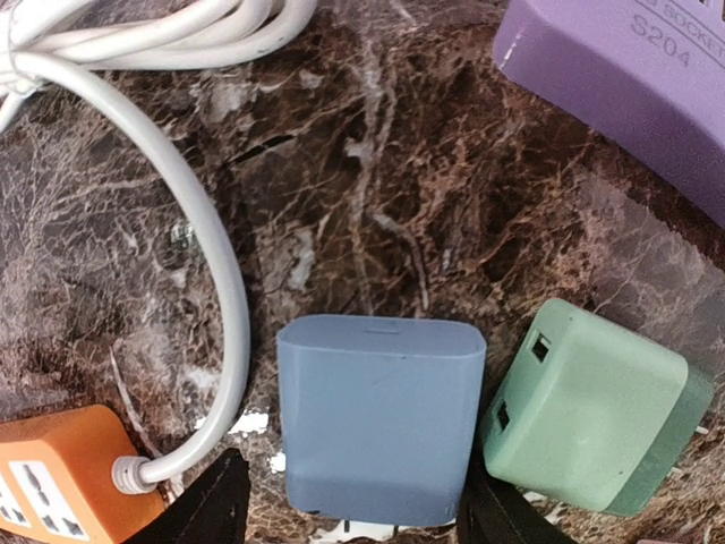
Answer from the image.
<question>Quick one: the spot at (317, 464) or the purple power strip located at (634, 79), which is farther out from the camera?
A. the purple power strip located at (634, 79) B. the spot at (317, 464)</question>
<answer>B. the spot at (317, 464)</answer>
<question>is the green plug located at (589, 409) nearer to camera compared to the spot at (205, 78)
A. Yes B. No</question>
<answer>A. Yes</answer>
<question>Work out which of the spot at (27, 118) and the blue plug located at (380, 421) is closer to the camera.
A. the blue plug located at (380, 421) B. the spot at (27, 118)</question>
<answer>A. the blue plug located at (380, 421)</answer>
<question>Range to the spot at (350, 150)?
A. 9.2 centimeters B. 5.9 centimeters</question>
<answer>A. 9.2 centimeters</answer>
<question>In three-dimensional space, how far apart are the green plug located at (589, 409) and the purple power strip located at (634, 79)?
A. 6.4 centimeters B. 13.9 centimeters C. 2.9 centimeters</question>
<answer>A. 6.4 centimeters</answer>
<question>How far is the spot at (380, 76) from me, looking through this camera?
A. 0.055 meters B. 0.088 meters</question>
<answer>B. 0.088 meters</answer>
